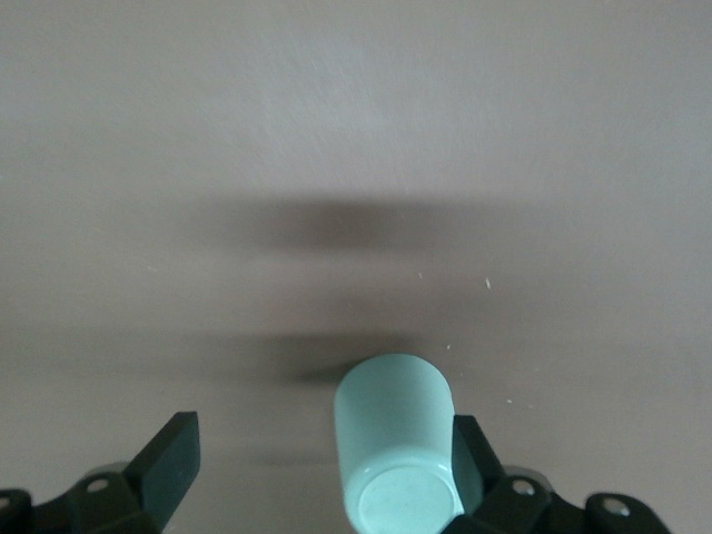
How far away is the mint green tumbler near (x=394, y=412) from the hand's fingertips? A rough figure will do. Estimated at 0.06 m.
